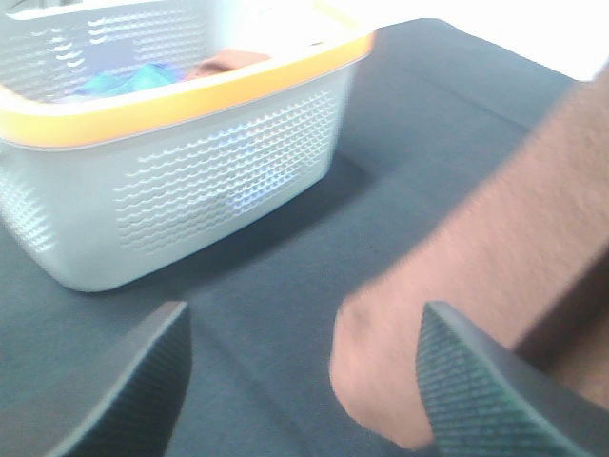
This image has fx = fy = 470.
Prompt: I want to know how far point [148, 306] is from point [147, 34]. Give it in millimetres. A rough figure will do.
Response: ~319 mm

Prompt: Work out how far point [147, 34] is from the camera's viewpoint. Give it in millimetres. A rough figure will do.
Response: ~547 mm

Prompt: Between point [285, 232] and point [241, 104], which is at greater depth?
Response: point [285, 232]

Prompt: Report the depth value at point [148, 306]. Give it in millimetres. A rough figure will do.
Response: ~403 mm

